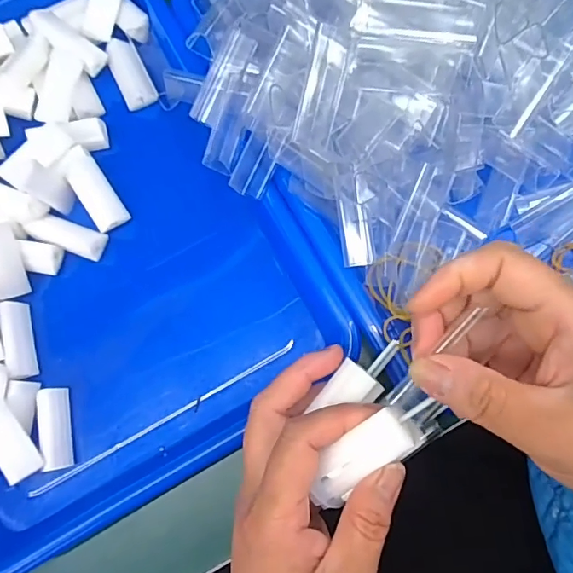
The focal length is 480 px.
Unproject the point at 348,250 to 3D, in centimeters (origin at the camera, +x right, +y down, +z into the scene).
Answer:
(3.7, -2.1, 27.9)

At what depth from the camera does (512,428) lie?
0.166 m

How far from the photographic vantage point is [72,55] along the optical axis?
1.082ft

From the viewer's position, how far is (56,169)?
0.314 meters

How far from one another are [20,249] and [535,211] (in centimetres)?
31.8

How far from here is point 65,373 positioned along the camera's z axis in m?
0.314

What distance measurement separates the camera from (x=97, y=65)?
13.26 inches

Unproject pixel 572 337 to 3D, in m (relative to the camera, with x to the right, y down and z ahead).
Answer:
(0.104, 0.018, 0.166)

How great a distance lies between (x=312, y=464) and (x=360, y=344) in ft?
0.294

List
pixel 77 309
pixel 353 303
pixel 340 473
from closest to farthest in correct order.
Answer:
pixel 340 473
pixel 353 303
pixel 77 309

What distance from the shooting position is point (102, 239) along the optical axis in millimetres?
318

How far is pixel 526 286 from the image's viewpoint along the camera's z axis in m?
0.174

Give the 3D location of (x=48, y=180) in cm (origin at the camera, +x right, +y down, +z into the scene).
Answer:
(-14.2, -6.4, 30.9)

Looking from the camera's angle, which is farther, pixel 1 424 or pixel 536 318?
pixel 1 424

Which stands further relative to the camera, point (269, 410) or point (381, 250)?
point (381, 250)

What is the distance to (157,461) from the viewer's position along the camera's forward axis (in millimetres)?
289

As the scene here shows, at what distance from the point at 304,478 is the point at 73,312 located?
0.205 metres

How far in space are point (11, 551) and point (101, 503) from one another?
4.9 cm

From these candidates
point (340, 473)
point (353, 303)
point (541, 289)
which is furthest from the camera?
point (353, 303)

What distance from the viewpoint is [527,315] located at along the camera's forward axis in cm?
17.9

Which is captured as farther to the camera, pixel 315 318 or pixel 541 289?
pixel 315 318

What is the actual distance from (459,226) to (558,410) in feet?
0.478

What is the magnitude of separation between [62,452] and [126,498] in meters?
0.045
